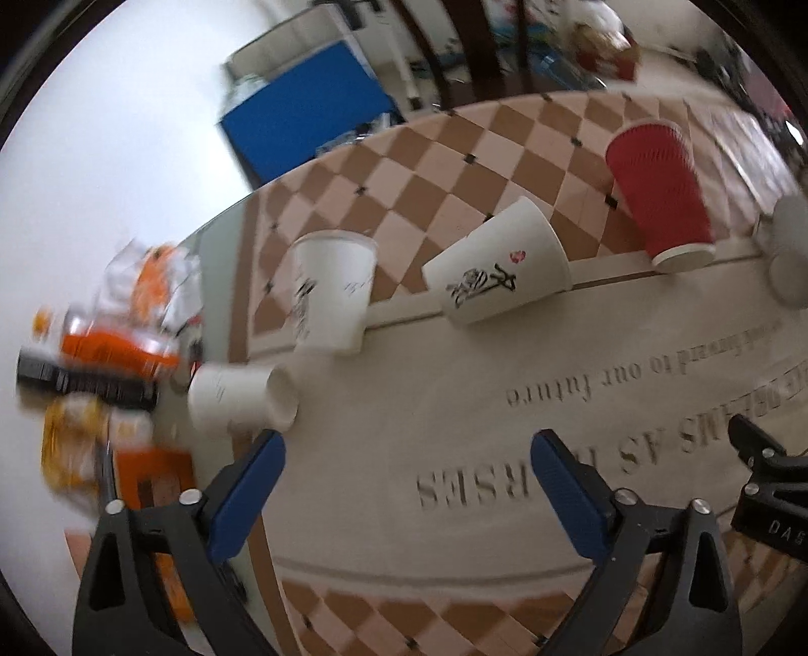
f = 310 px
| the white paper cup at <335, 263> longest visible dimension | 3.6 inches |
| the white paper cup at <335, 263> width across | 2.4 inches |
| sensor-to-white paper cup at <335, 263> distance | 8.7 inches |
